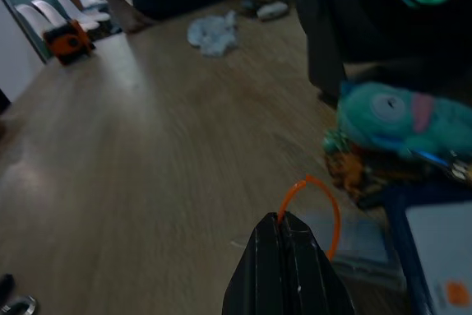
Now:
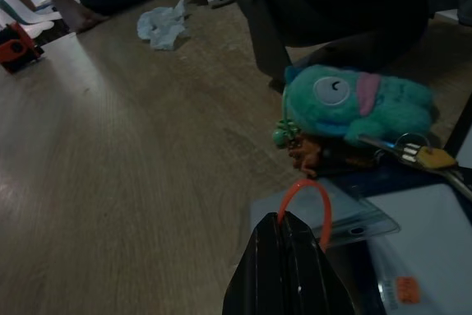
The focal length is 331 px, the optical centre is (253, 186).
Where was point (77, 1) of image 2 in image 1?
[131, 4]
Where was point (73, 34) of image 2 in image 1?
[123, 34]
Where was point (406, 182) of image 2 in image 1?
[456, 196]
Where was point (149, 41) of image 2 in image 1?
[199, 47]
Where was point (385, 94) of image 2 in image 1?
[438, 114]
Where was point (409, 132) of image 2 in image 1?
[461, 151]
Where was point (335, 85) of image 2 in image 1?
[391, 103]
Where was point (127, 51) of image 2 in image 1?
[177, 54]
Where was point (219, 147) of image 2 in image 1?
[268, 150]
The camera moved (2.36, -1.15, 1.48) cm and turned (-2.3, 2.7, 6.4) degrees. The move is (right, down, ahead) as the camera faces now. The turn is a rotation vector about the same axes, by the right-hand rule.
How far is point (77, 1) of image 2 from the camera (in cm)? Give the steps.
In image 1: (131, 4)
Lens distortion: small
Without the rotation = (131, 4) rotated by (2.3, -2.7, -6.4) degrees = (89, -1)
Disparity in x = 89 - 77 = 12 px
Pixels from centre = 89 - 253 = -164 px
Depth = (focal length × move right - pixels from centre × move ahead) / disparity = (331 × 2.36 - (-164) × 1.48) / 12 = (781.16 - (-242.72)) / 12 = 1023.88 / 12 = 85.3 cm
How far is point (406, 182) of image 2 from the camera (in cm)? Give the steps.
In image 1: (456, 196)
Lens distortion: small
Without the rotation = (456, 196) rotated by (2.3, -2.7, -6.4) degrees = (434, 161)
Disparity in x = 434 - 406 = 28 px
Pixels from centre = 434 - 253 = 181 px
Depth = (focal length × move right - pixels from centre × move ahead) / disparity = (331 × 2.36 - 181 × 1.48) / 28 = (781.16 - 267.88) / 28 = 513.28 / 28 = 18.3 cm
